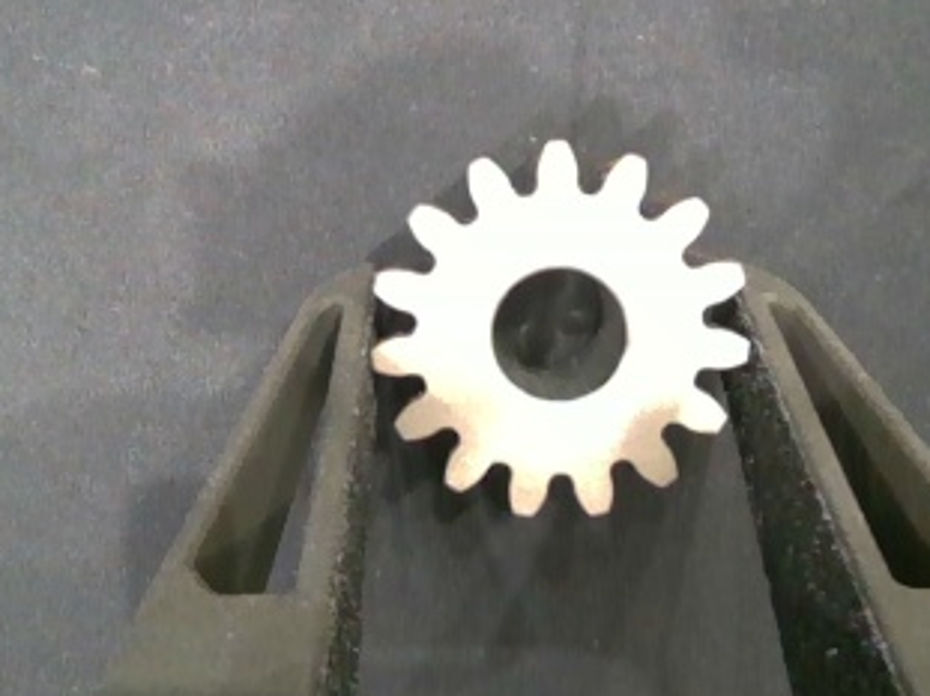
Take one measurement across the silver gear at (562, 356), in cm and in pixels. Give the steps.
True size ≈ 3.8 cm
Edges: (553, 141), (567, 476)
Size in pixels = √((567 - 553)² + (476 - 141)²) = 335 px
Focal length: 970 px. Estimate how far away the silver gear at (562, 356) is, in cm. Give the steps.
Depth = focal length · true size / size in pixels = 970 · 3.8 / 335 = 11.0 cm
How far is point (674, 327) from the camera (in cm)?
10.9
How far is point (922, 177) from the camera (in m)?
0.13
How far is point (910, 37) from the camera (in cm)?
12.4
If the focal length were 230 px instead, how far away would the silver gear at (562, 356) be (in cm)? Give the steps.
Depth = focal length · true size / size in pixels = 230 · 3.8 / 335 = 2.6 cm
